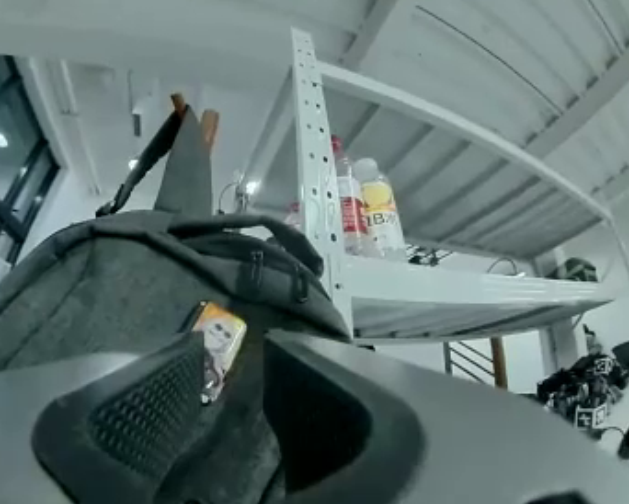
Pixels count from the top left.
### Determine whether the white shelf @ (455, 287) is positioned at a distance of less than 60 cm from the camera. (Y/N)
Y

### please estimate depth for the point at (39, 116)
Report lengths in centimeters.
305.1 cm

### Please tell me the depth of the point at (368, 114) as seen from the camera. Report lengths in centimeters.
61.7 cm

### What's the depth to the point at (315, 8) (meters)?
1.101 m

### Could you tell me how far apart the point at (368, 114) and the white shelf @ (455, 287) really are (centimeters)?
43.5 cm

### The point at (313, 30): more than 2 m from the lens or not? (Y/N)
N

